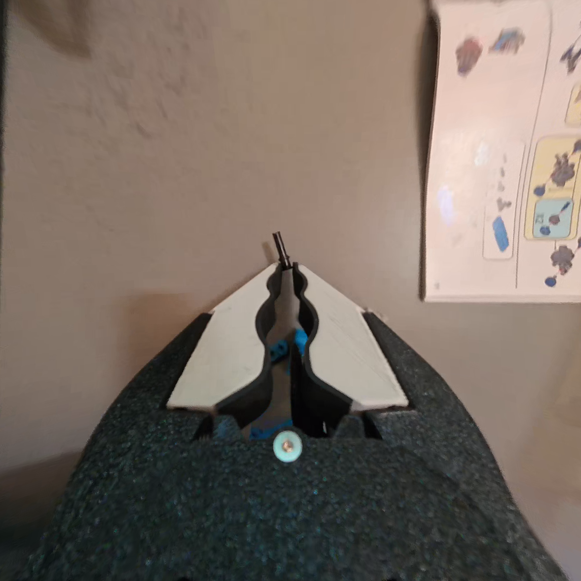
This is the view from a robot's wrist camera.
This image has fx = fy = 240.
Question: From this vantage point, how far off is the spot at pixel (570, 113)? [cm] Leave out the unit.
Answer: 14.1

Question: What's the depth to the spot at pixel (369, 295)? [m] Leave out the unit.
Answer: 0.165

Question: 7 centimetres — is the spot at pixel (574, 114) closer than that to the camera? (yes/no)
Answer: no

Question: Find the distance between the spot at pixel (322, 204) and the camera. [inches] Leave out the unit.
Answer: 6.5

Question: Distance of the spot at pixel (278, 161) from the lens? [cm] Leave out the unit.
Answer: 16.4

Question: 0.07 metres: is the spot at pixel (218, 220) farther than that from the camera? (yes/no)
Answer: yes

